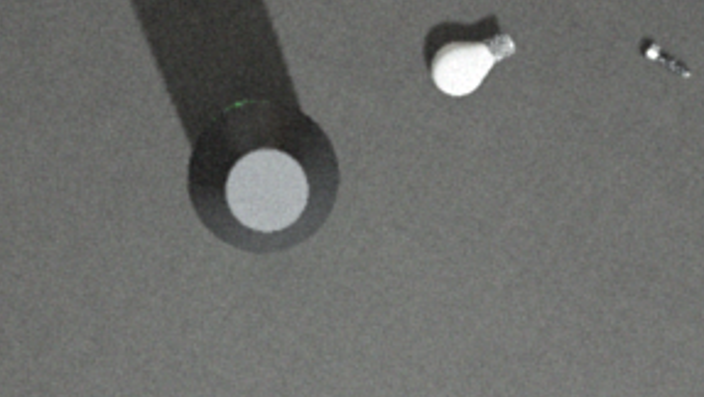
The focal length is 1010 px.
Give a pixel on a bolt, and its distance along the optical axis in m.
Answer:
(663, 60), 0.586 m

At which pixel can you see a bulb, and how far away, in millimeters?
(467,62), 553 millimeters

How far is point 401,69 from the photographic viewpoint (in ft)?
1.895

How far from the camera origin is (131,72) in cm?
56.1

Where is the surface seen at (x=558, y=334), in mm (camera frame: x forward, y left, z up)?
(603, -120, -80)

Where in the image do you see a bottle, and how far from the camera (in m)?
(263, 177), 0.370 m

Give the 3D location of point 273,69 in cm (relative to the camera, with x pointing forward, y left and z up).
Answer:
(57.0, 4.5, 7.2)

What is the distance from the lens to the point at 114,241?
0.569m

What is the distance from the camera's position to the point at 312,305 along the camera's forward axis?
58.5cm

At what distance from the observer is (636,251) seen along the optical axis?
603 millimetres

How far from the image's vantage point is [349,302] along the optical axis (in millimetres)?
588

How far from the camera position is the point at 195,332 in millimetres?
579

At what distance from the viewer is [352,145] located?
57.9 centimetres
